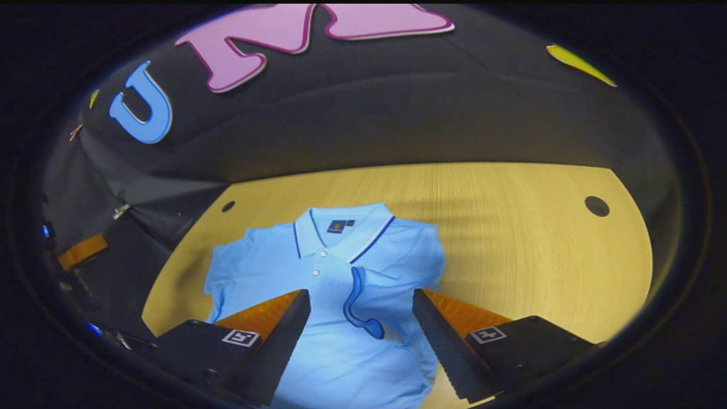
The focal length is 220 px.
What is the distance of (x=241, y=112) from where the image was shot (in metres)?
0.323

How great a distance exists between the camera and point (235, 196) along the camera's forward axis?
64.8 cm

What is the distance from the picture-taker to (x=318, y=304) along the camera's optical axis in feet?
0.894

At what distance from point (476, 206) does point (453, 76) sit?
0.237m

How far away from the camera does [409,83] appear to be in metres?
0.264

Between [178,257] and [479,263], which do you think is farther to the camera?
[178,257]

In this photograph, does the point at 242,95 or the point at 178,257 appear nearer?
the point at 242,95

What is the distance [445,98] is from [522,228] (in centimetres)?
25.7

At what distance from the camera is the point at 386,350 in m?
0.201

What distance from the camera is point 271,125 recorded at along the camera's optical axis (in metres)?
0.368

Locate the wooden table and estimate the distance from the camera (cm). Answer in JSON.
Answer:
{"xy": [518, 246], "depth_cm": 24.7}

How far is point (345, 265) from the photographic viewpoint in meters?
0.302

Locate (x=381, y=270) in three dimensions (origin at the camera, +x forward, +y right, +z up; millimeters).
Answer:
(280, 26, -103)

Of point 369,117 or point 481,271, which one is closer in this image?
point 481,271

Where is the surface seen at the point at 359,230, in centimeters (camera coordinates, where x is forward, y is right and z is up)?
(34.0, -0.6, -4.8)

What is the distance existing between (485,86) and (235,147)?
53.5 centimetres

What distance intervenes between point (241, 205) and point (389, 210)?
18.44 inches

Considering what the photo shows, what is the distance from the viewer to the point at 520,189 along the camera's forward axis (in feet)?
1.039

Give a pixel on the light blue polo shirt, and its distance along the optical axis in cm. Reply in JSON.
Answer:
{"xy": [330, 285], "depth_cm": 28.7}
